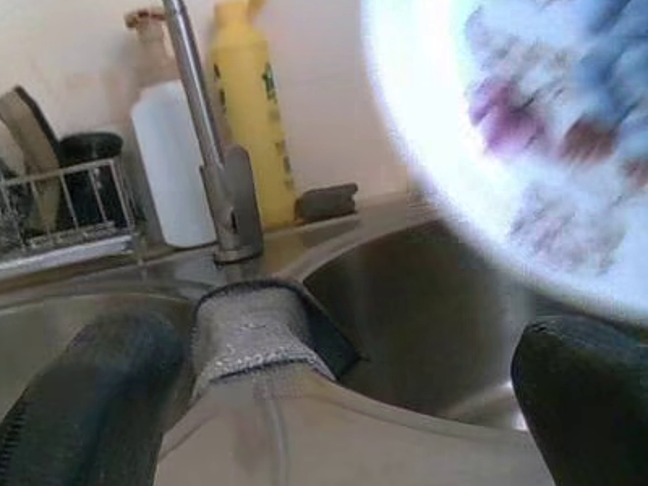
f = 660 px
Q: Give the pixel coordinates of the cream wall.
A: <29, 12>
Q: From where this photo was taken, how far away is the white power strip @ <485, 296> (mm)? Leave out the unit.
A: Not visible
